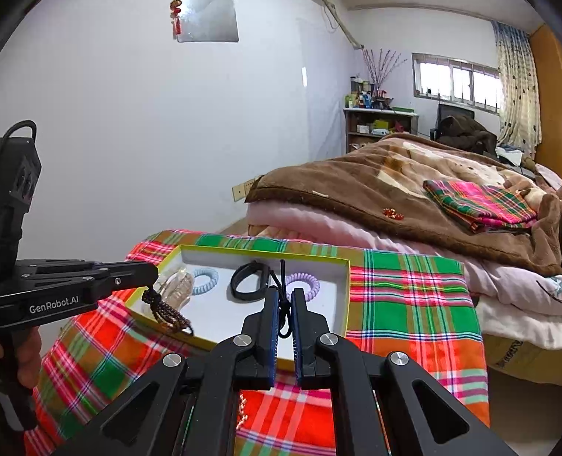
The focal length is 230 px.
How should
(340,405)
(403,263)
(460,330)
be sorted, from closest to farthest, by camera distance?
1. (340,405)
2. (460,330)
3. (403,263)

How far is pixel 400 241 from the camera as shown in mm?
426

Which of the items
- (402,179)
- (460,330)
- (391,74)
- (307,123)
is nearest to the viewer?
(460,330)

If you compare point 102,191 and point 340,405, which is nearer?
point 340,405

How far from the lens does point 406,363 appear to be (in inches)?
2.35

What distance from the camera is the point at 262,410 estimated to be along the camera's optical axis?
0.519 ft

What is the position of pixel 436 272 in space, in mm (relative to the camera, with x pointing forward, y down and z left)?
(279, 63, -233)

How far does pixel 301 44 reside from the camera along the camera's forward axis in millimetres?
1325

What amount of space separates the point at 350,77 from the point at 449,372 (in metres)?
2.635

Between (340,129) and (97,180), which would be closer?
(97,180)

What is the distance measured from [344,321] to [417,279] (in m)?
0.143

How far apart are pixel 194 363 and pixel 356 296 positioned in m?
0.242

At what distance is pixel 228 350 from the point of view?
0.235ft

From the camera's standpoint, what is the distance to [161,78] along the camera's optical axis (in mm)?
750

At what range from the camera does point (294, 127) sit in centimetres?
153.7

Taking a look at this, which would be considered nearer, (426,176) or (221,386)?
(221,386)

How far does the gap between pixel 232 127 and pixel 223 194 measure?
0.380 metres

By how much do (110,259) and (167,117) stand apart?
0.687m

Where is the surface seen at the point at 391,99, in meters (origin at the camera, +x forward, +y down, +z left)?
(1.963, -1.413, -1.186)

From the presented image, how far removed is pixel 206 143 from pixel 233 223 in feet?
1.635

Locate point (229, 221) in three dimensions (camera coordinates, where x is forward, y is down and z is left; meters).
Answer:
(1.315, -0.041, 0.302)

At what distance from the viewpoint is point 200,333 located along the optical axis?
239 mm

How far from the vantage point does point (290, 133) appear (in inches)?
59.81
